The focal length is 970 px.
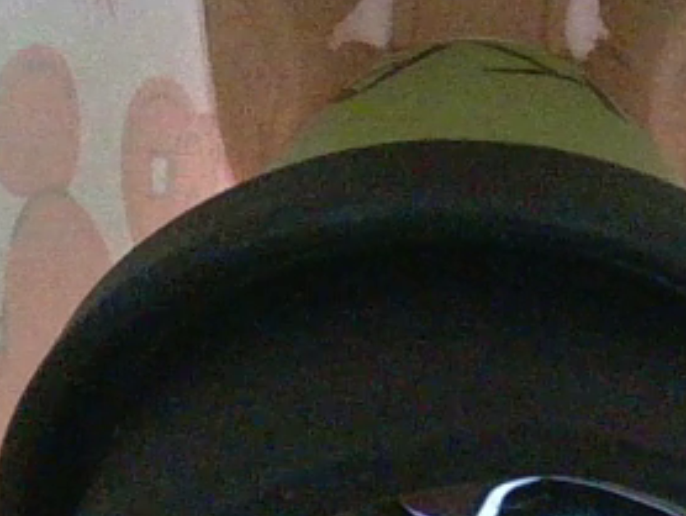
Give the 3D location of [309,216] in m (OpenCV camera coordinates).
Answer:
(-0.002, -0.003, 0.073)

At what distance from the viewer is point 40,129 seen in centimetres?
13.6

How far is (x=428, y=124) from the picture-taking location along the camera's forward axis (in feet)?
0.33

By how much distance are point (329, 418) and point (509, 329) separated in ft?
0.05

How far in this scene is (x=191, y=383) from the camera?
75mm

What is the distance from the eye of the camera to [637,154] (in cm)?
10.9

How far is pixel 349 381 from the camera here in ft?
0.22

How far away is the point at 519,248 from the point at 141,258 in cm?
3.0

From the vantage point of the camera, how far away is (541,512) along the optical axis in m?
0.07

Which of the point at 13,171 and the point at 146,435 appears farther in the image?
the point at 13,171

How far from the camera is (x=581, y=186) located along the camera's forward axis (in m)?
0.07

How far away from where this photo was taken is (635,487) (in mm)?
62

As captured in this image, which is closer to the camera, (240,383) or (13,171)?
(240,383)

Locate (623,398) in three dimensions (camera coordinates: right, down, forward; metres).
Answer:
(0.019, 0.010, 0.064)

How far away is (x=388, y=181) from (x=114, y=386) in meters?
0.03

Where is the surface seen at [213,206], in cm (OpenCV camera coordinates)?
(-1.0, -0.4, 7.9)

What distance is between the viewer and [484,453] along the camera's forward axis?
0.201ft

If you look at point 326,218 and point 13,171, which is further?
point 13,171

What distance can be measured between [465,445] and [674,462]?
0.046ft
